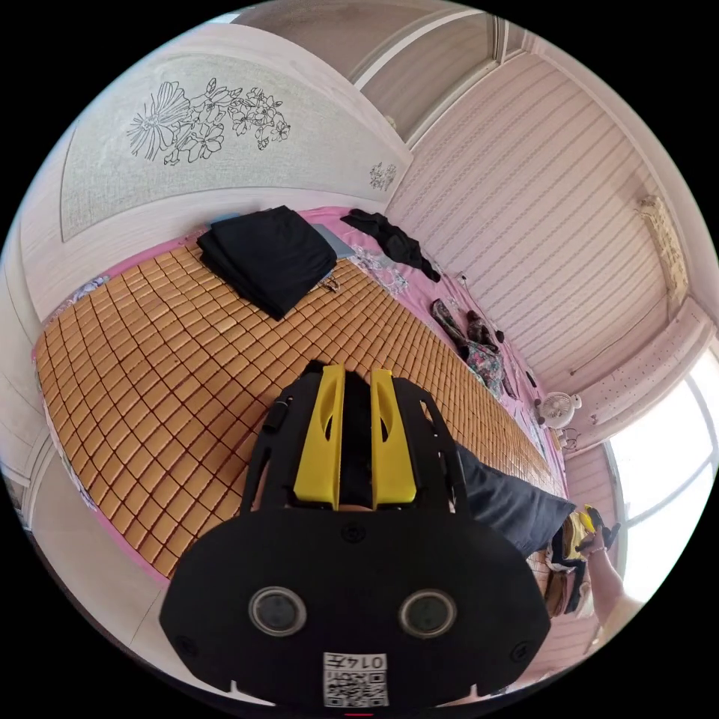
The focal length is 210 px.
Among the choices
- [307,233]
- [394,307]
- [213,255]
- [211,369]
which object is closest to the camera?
[211,369]

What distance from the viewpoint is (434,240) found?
1.436 meters

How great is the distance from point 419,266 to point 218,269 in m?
1.009

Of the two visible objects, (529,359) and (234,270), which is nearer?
(234,270)

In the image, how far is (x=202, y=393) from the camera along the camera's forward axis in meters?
0.238

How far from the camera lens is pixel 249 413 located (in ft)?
0.869

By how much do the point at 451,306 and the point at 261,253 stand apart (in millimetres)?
968

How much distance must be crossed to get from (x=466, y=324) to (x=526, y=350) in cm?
115.4

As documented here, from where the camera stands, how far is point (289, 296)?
14.89 inches

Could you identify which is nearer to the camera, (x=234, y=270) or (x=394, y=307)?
(x=234, y=270)

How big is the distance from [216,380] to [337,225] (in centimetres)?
84.6

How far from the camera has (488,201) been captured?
108.4cm

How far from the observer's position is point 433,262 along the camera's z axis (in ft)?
4.376

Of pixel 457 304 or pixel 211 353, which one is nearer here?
pixel 211 353

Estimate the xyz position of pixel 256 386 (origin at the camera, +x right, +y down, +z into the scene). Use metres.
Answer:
(-0.158, 0.030, 0.289)

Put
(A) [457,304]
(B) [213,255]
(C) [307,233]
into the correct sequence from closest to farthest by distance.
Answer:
1. (B) [213,255]
2. (C) [307,233]
3. (A) [457,304]

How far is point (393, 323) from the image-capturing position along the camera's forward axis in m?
0.597

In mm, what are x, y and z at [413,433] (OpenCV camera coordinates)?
(21, 27, 82)

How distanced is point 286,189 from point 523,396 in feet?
4.924

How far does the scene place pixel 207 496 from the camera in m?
0.179

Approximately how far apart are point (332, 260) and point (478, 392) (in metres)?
0.654

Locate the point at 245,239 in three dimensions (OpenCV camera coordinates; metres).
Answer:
(-0.238, -0.257, 0.341)

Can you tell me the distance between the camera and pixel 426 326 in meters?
0.706
